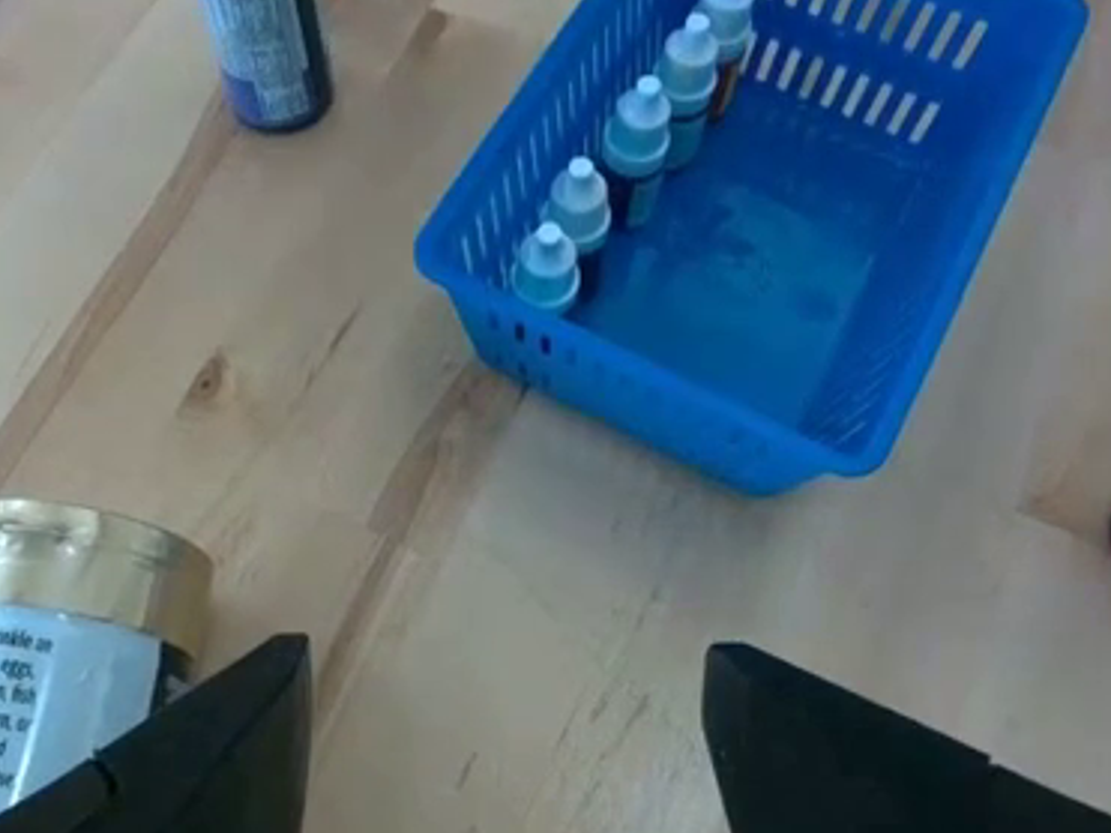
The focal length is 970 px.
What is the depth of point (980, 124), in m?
0.256
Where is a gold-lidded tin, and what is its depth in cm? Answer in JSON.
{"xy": [58, 660], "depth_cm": 19.3}
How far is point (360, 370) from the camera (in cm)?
27.7
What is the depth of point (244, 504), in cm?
26.4
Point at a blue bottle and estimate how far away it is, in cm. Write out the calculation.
Location: (244, 10)
Edges: (216, 52), (318, 29)
Size in the image = sqrt((318 - 216)^2 + (52 - 29)^2) = 105 px
Physical size: about 3.0 cm
Distance = focal length * physical size / size in the image = 970 * 3.0 / 105 = 27.7 cm
